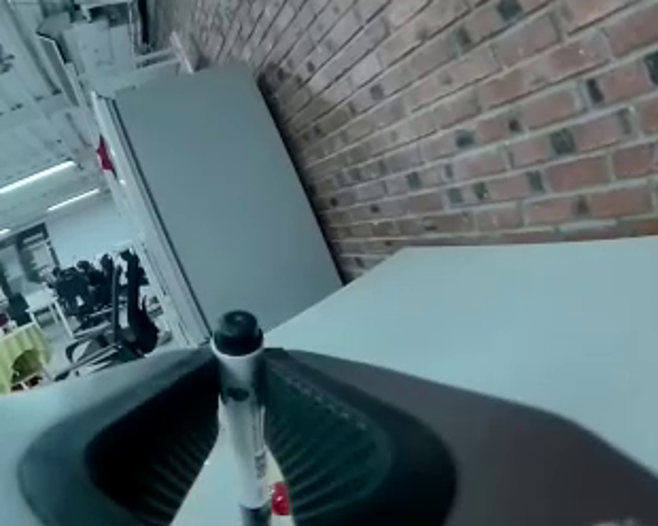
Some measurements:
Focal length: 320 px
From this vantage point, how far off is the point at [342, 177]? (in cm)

99.1

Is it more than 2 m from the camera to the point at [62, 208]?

yes

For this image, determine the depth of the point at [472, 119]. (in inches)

23.0

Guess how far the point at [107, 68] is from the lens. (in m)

1.934

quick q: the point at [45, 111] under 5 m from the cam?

yes

